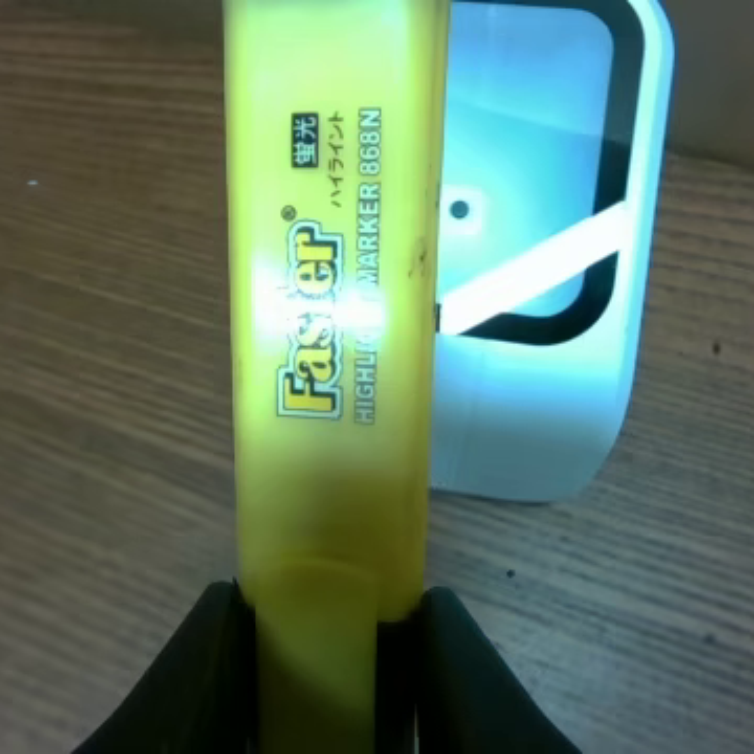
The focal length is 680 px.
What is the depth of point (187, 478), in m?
0.213
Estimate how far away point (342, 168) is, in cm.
7.4
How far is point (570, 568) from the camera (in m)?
0.193
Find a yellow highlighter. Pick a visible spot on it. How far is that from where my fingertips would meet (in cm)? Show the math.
Where the fingertips would meet: at (340, 623), depth ≈ 9.5 cm
Yellow highlighter: at (336, 61), depth ≈ 7.2 cm
Ahead = object depth - fingertip depth = 7.2 - 9.5 = -2.3 cm
Right of the fingertips ≈ 0.0 cm
Down from the fingertips ≈ -6.8 cm
Distance = √(ahead² + right² + down²) = √((-2.3)² + 0.0² + (-6.8)²) = 7.2 cm
